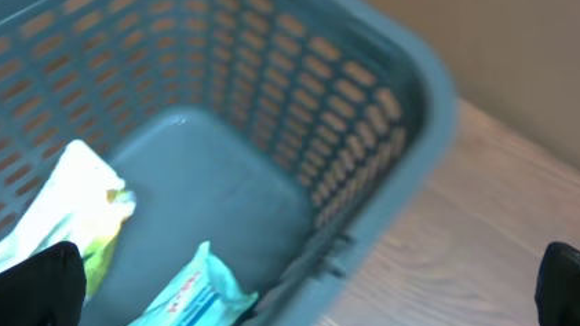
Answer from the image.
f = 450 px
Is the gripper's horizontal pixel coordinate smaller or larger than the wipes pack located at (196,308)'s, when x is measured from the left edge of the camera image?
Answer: larger
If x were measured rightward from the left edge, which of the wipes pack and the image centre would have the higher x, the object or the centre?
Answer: the centre
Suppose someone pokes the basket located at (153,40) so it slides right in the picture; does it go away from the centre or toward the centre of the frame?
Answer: toward the centre
